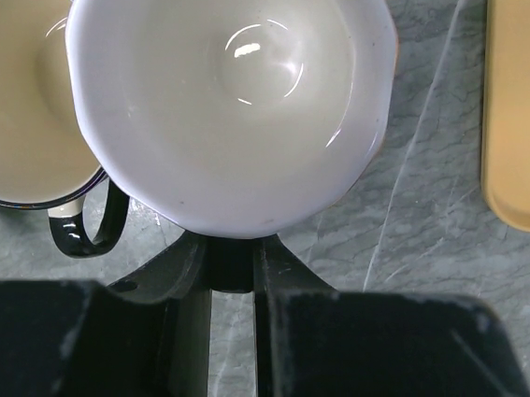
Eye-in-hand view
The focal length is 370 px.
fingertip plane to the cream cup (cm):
6.0
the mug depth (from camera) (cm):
11.2
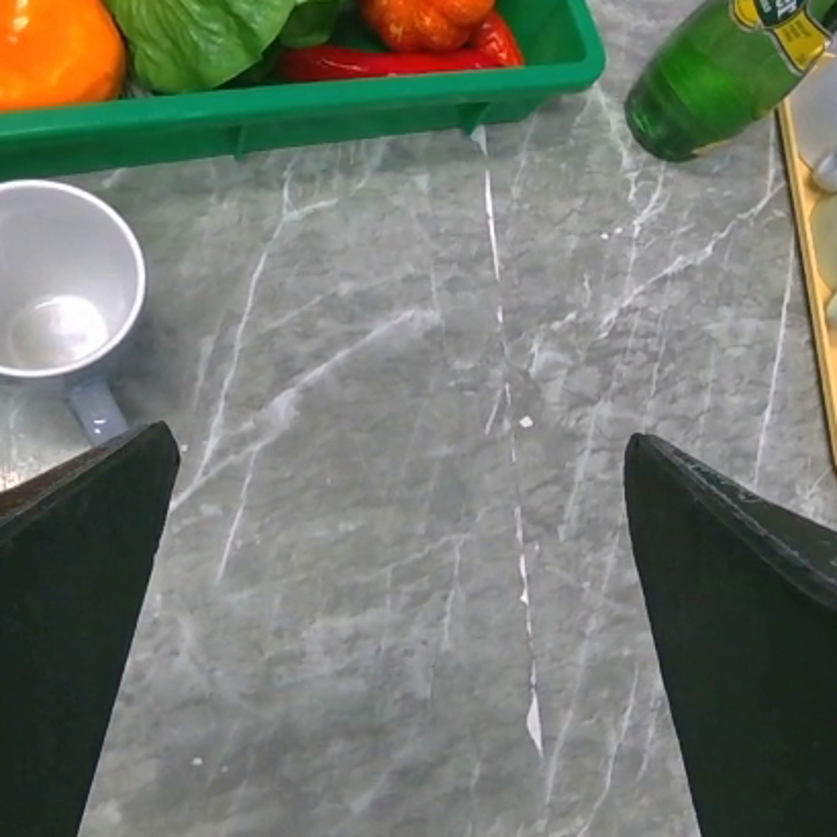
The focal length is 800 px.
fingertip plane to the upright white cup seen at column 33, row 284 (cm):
14.7
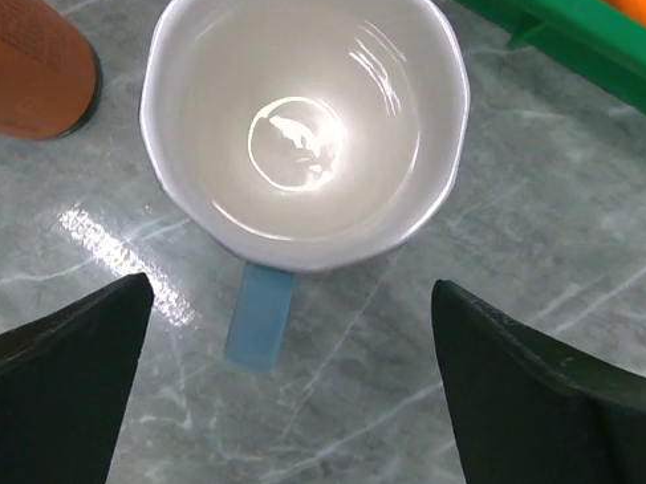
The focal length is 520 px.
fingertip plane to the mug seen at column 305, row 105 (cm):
3.1
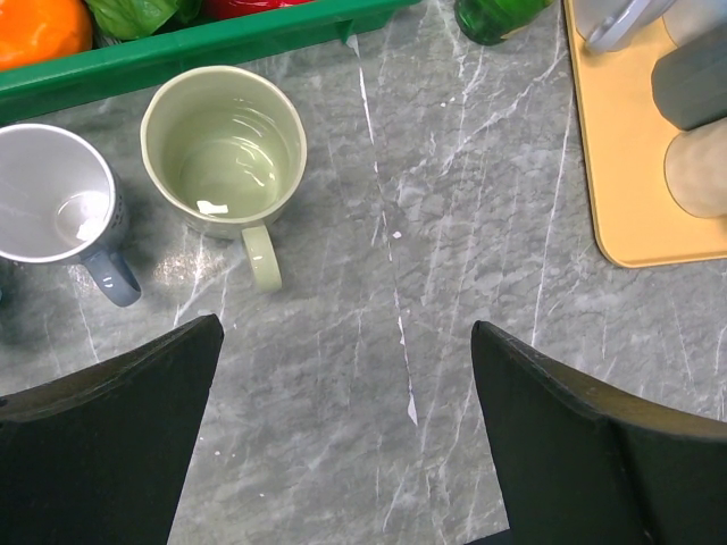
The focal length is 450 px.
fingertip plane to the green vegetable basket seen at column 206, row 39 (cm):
19.5
